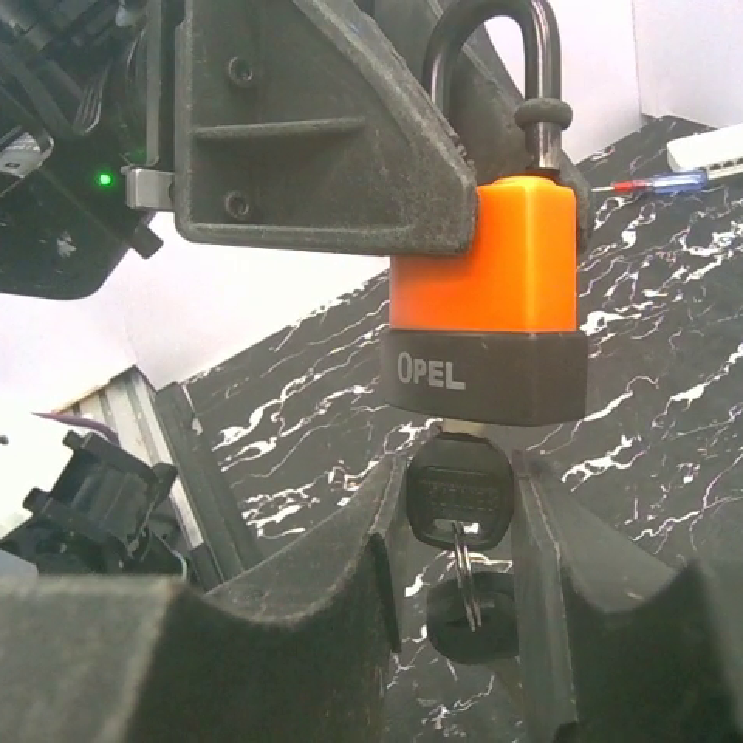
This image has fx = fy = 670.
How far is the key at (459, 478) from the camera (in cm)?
12.7
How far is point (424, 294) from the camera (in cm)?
12.5
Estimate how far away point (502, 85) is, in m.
0.142
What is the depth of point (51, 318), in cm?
67.1
